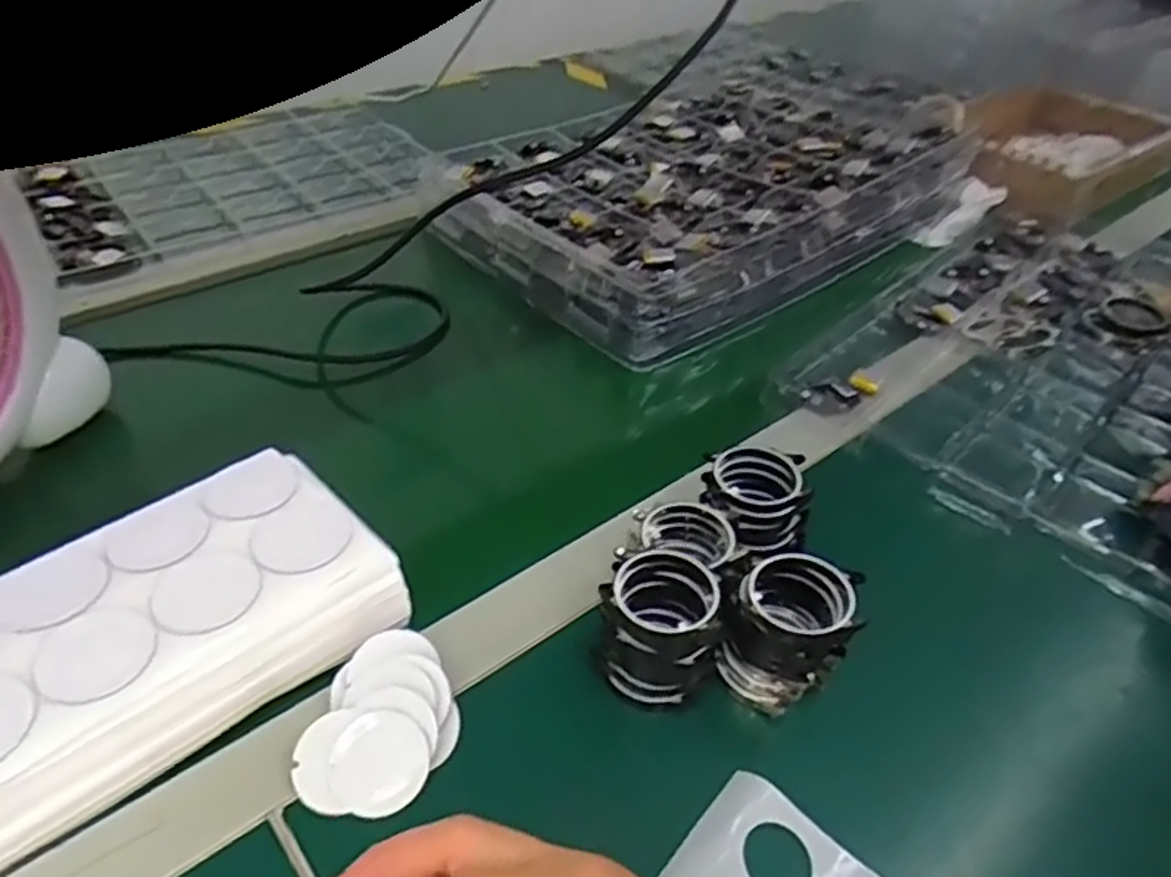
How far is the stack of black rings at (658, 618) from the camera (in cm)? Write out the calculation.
Endpoints: (658, 549), (658, 706)
Physical size ≈ 7.1 cm
Apparent size = 706 - 549 = 157 px
Focal length ≈ 820 px
Distance = focal length × physical size / apparent size = 820 × 7.1 / 157 = 37.1 cm
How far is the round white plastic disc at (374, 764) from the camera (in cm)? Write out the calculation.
Endpoints: (379, 709), (379, 818)
Physical size ≈ 4.5 cm
Apparent size = 818 - 709 = 109 px
Distance = focal length × physical size / apparent size = 820 × 4.5 / 109 = 33.9 cm
